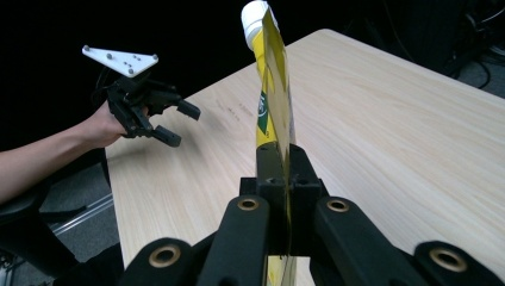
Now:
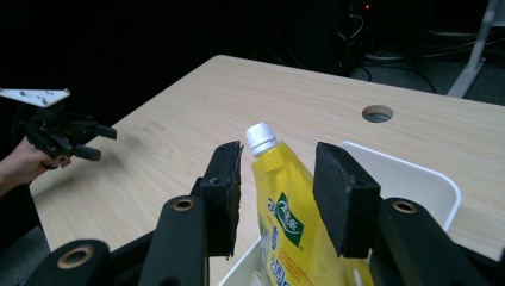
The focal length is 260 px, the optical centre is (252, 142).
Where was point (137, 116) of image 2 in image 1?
[221, 89]
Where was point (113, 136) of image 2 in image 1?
[196, 116]
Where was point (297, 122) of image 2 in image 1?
[438, 160]
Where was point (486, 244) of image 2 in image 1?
out of view
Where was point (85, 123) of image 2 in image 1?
[168, 95]
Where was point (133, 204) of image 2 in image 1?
[210, 210]
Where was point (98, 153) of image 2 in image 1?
[178, 139]
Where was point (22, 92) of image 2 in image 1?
[109, 54]
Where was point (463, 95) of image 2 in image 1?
out of view
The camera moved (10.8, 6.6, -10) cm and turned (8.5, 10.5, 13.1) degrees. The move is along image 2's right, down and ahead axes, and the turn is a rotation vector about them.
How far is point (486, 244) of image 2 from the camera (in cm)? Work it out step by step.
Same point in image 1: out of view, so can't triangulate
Depth by eye: about 27.0 cm
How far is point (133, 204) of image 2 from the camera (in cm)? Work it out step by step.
Same point in image 1: (210, 210)
Lens distortion: small
Without the rotation = (210, 210) rotated by (-8.5, -10.5, -13.1) degrees = (179, 272)
Parallax in y = 272 - 204 = 68 px
Pixels from centre = 272 - 142 = 130 px
Depth = (focal length * move down - pixels from centre * move ahead) / parallax = (260 * 6.6 - 130 * (-10)) / 68 = (1716 - (-1300)) / 68 = 3016 / 68 = 44.4 cm
